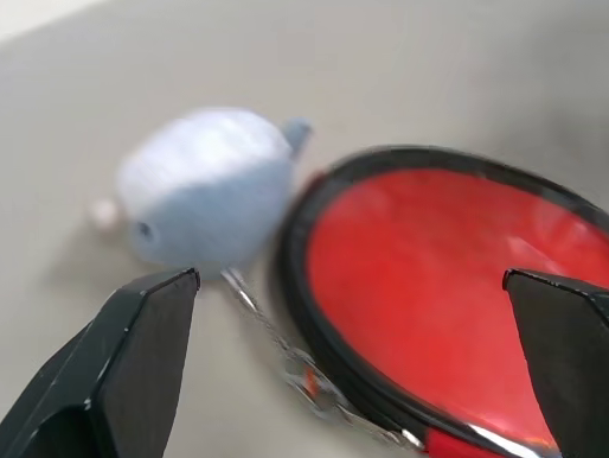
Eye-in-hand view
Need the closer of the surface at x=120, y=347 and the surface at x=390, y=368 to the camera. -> the surface at x=120, y=347
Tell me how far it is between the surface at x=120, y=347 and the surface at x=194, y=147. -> about 14.2 cm
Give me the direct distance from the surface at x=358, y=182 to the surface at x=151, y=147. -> about 10.8 cm
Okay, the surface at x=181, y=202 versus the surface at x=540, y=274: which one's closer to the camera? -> the surface at x=540, y=274
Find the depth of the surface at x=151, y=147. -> about 20.0 cm
